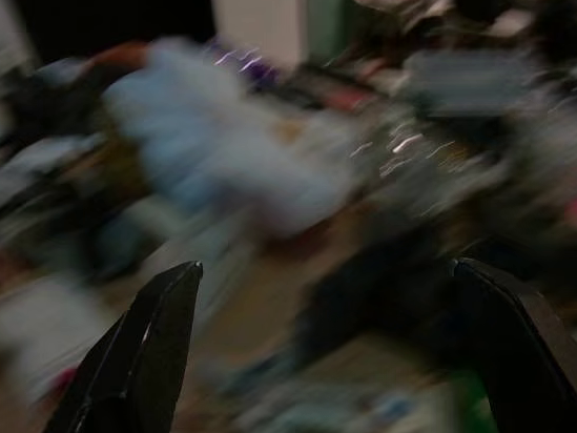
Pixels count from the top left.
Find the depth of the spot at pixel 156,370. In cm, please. 7.6
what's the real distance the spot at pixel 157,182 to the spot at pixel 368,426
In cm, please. 17.3
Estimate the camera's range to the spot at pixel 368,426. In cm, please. 17.1
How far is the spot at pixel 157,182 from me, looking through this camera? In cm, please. 25.4
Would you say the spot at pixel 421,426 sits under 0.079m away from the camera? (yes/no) no
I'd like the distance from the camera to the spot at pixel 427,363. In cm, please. 19.0
